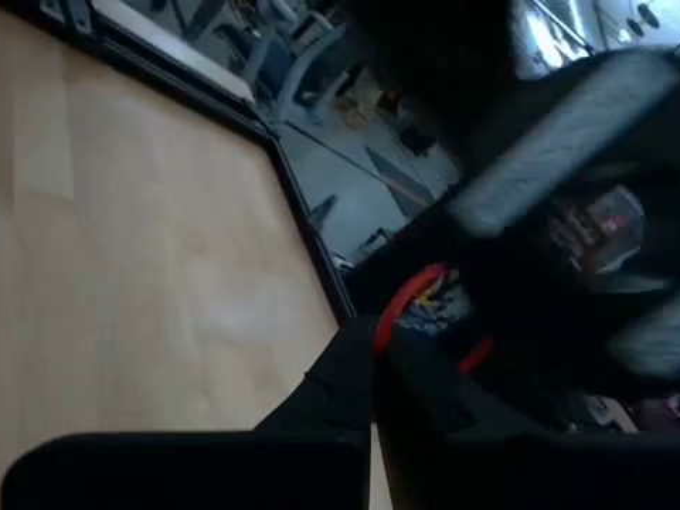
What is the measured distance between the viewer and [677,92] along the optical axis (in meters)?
0.085

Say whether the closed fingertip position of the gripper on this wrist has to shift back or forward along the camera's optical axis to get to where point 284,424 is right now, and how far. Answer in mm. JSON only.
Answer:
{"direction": "back", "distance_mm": 51}

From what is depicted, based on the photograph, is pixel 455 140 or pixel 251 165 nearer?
pixel 455 140

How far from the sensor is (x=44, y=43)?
1.479 ft

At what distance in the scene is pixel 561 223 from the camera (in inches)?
3.58

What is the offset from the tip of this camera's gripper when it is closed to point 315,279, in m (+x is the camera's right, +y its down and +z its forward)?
(-0.039, 0.012, 0.473)

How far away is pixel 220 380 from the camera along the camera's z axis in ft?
1.197

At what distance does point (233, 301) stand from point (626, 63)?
0.391 metres

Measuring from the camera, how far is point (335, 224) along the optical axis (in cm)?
299.7

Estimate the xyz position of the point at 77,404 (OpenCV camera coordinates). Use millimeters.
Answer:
(-158, 90, 269)

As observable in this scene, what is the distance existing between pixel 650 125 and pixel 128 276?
1.164 ft

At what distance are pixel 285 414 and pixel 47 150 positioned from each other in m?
0.401

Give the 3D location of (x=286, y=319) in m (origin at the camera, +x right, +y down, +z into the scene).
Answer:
(-0.057, 0.068, 0.486)

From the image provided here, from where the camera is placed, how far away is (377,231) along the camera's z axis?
3.520m

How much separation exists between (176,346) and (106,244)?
0.327 ft

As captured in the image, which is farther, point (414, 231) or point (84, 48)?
point (414, 231)

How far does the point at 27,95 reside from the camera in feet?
1.279

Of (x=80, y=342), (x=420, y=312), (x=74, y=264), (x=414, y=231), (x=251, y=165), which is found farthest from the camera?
(x=420, y=312)

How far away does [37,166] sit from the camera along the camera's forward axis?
0.353m

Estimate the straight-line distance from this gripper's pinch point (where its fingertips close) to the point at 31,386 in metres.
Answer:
0.241

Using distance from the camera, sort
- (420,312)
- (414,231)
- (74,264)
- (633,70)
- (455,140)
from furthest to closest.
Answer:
(420,312) > (414,231) > (74,264) > (455,140) > (633,70)

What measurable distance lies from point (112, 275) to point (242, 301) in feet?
0.435

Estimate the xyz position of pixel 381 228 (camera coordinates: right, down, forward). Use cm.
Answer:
(32.5, -20.5, 365.1)

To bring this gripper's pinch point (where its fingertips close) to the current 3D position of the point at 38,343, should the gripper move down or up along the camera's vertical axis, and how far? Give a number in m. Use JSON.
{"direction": "down", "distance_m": 0.035}

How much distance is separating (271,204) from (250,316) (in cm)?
21.7

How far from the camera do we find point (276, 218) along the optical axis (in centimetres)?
60.4
